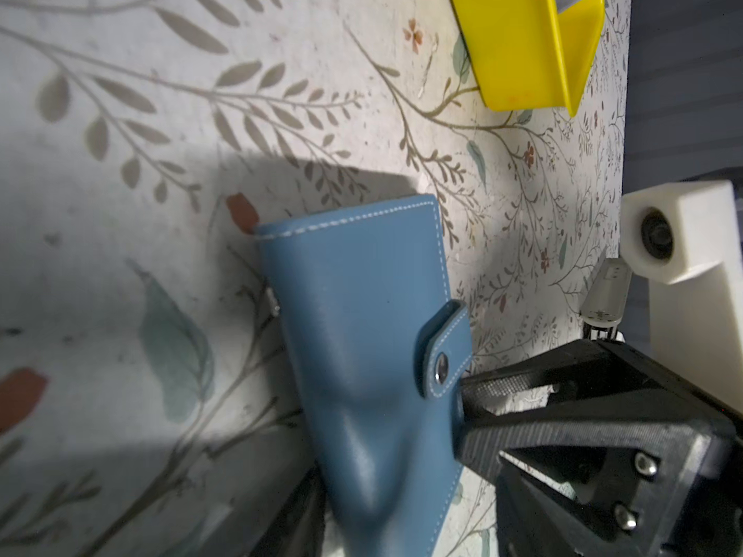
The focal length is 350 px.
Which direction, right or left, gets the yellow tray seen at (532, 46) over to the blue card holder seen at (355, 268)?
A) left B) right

A

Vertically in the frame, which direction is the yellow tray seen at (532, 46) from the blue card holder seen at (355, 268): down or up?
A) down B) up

B

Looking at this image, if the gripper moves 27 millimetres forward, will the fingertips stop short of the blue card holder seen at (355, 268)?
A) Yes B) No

B

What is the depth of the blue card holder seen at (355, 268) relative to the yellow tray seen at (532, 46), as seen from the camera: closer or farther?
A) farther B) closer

B

